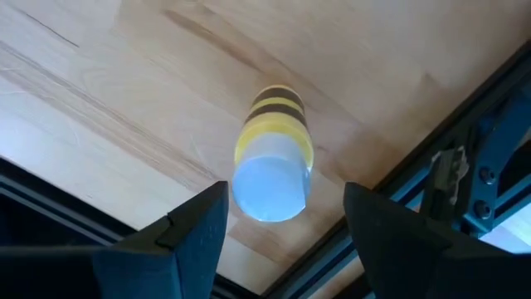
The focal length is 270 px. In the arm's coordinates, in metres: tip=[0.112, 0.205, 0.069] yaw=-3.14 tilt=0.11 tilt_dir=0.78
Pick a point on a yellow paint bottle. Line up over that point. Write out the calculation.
Yellow paint bottle: at (274, 154)
Spot straight below the gripper: (290, 193)
Offset right in the image ≈ -0.006 m
Offset up in the image ≈ 0.023 m
Image right, in the arm's axes = (cos(yaw), sin(yaw)) = (cos(-3.14), sin(-3.14)) = (-1.000, -0.002)
Image up, in the arm's axes = (-sin(yaw), cos(yaw)) = (0.002, -1.000)
Move = offset right × image right + offset up × image up = -0.006 × (-1.000, -0.002) + 0.023 × (0.002, -1.000) = (0.006, -0.023) m
Target = tip + move = (0.112, 0.205) + (0.006, -0.023) = (0.118, 0.182) m
Distance to move = √(0.006² + (-0.023)²) = 0.024 m
Lined up to begin with (within 0.02 m)? 0.024 ≥ 0.02, so no
